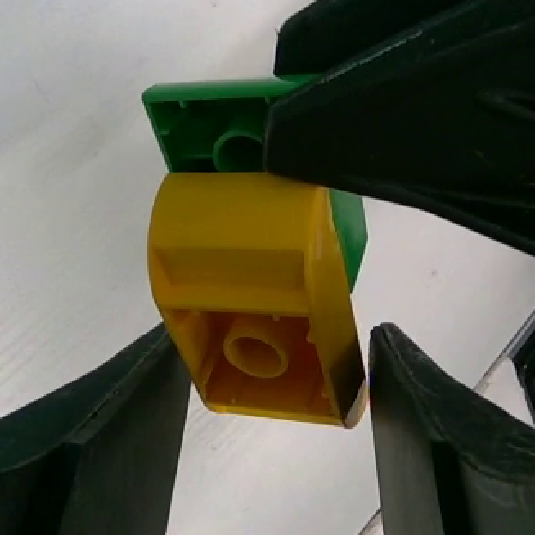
To fit around the yellow studded plastic brick located at <247, 275>, the fingers should spread thirty-six millimetres.
The camera is separated from the yellow studded plastic brick located at <247, 275> by one hundred sixteen millimetres.
